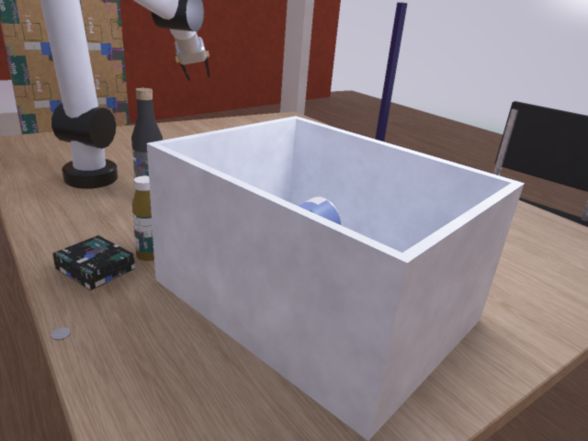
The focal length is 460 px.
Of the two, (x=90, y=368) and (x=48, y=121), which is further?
(x=48, y=121)

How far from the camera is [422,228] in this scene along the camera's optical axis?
0.698 m

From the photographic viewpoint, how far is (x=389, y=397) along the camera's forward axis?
482 millimetres

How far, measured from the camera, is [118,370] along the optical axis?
1.777 ft

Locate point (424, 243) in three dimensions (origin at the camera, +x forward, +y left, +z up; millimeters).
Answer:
(420, -120, -21)

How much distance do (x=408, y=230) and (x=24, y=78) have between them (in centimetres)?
161.8

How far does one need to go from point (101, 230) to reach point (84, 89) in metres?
0.306

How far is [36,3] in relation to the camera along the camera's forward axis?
5.311 ft

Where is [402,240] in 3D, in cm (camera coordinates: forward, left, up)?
(72.8, -17.3, -3.1)

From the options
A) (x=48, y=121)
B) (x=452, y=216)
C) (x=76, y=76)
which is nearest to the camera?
(x=452, y=216)

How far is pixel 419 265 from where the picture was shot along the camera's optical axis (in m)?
0.410

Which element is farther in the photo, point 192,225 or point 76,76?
point 76,76

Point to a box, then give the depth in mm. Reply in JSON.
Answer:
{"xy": [94, 262], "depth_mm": 691}

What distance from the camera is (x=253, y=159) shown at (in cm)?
76.4

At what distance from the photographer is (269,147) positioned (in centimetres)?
78.4

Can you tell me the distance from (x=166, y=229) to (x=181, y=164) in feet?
0.378

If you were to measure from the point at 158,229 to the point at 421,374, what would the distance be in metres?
0.405

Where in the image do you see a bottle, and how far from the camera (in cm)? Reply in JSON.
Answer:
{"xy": [142, 220], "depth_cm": 72.7}

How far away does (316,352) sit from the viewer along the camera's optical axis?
1.635 ft
